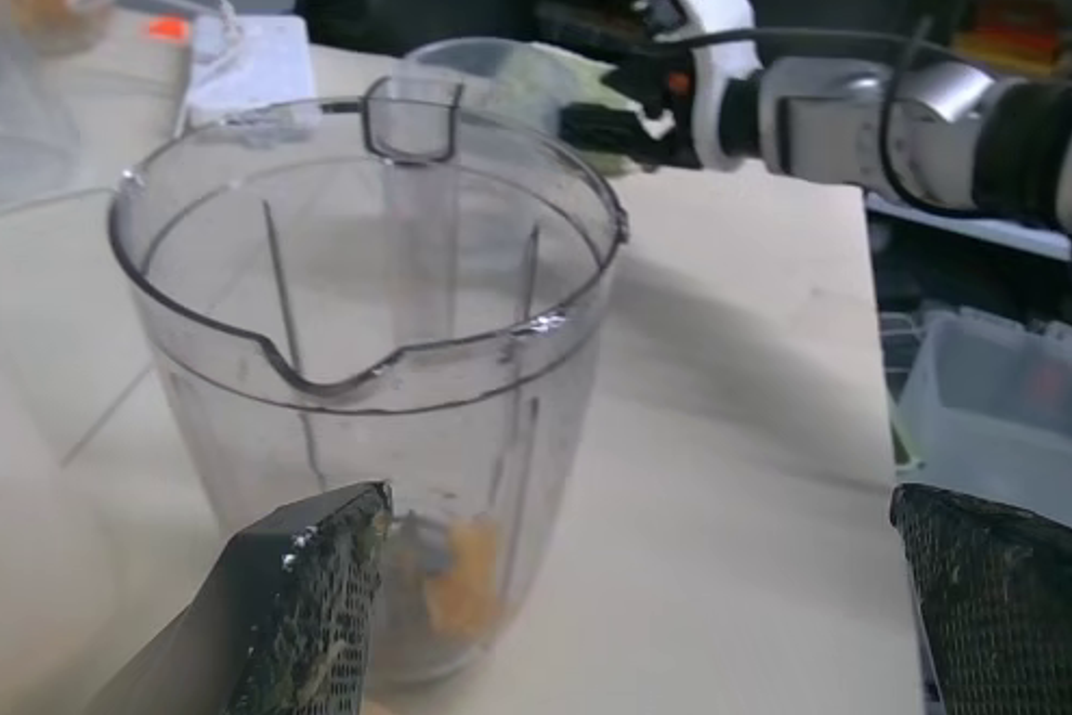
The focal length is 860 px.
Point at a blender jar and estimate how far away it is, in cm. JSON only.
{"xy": [297, 306], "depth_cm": 28.9}
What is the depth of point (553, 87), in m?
0.545
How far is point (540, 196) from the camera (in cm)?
26.1
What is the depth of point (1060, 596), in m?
0.070
